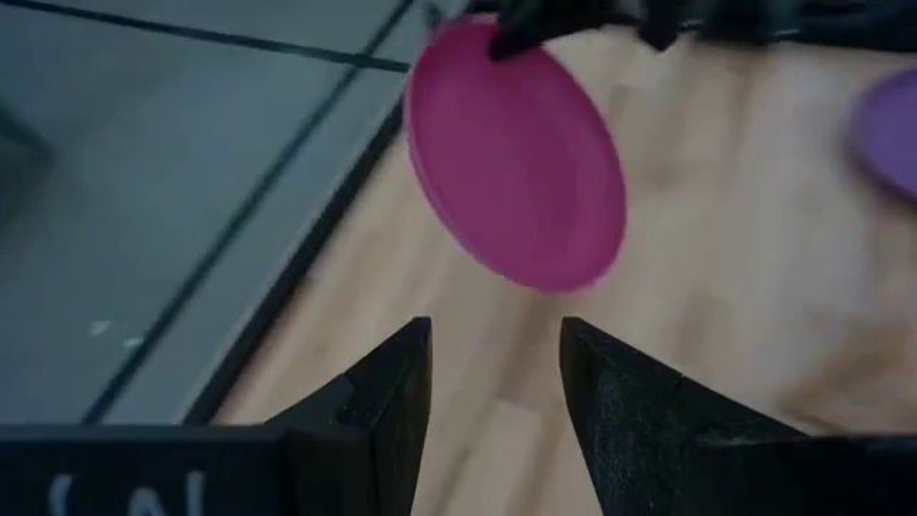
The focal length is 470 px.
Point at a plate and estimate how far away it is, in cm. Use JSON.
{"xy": [517, 171], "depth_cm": 33.7}
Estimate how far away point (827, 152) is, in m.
0.490
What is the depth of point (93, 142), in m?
2.220
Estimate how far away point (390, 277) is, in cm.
50.7
